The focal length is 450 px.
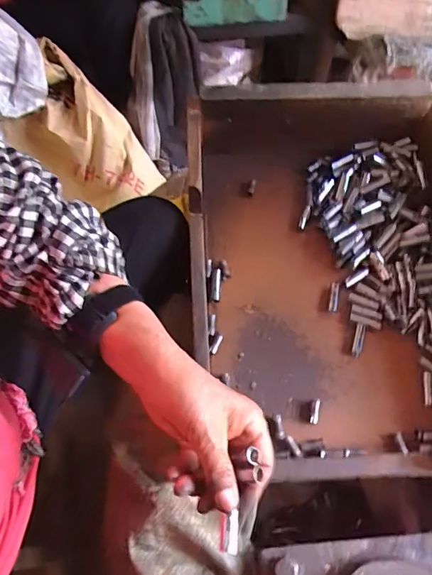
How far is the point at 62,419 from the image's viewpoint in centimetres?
90.6

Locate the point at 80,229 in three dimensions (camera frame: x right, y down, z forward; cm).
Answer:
(-11.8, -5.1, 39.7)

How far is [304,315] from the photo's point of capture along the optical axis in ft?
1.81

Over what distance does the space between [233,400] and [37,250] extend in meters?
0.21

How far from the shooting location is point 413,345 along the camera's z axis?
523mm

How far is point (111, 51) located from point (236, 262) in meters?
0.69

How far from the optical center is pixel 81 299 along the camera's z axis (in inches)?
14.67

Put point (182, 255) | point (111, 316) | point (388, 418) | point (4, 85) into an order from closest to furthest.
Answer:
1. point (111, 316)
2. point (388, 418)
3. point (182, 255)
4. point (4, 85)

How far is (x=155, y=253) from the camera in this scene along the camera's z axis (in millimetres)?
578

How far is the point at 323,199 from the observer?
1.977 ft

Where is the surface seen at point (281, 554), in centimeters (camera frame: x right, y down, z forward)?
(5.9, 23.8, 40.5)

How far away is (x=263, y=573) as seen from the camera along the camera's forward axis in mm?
398

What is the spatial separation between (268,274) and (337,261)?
3.44 inches

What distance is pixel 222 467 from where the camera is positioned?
328 mm

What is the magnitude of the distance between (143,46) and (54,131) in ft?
0.99

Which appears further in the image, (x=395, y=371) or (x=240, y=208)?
(x=240, y=208)

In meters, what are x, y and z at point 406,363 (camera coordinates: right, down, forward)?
(0.217, 0.087, 0.516)

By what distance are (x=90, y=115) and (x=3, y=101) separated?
0.14 meters

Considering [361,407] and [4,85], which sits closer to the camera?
[361,407]

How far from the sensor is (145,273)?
57.6cm

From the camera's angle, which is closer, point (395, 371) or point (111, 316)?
point (111, 316)

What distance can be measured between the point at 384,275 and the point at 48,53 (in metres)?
0.70

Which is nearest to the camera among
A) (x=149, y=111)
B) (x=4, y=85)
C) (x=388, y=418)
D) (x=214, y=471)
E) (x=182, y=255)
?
(x=214, y=471)
